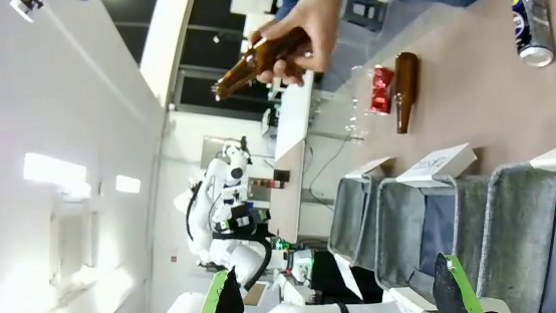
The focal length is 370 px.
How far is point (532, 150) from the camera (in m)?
0.430
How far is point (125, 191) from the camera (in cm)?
386.1
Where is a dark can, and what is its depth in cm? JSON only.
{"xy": [532, 28], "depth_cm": 38.7}
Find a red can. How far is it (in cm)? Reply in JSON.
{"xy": [381, 89], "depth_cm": 81.6}
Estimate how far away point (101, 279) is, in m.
3.191
